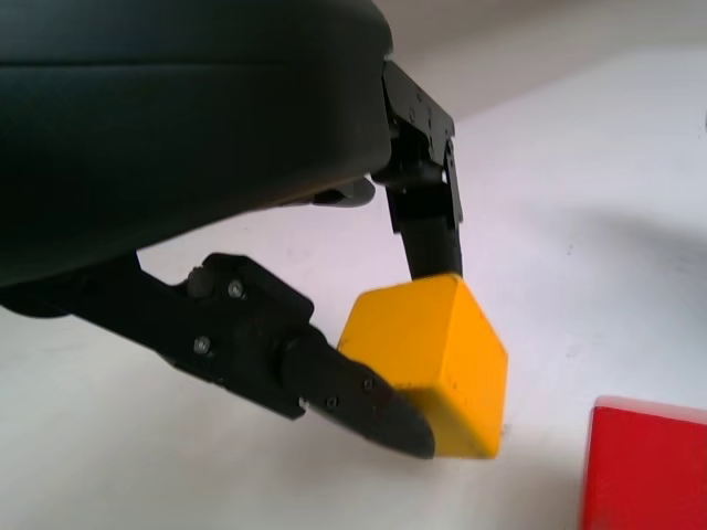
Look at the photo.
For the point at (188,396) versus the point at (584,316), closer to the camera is the point at (584,316).
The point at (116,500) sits 21.8 centimeters from the camera.
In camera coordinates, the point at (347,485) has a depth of 19.2 centimeters.
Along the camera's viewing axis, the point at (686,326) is 21.1 centimeters out.
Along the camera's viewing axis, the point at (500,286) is 26.1 centimeters out.
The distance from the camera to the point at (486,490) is 17.4 centimeters.
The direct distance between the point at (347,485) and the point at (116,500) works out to 12.2 centimeters.
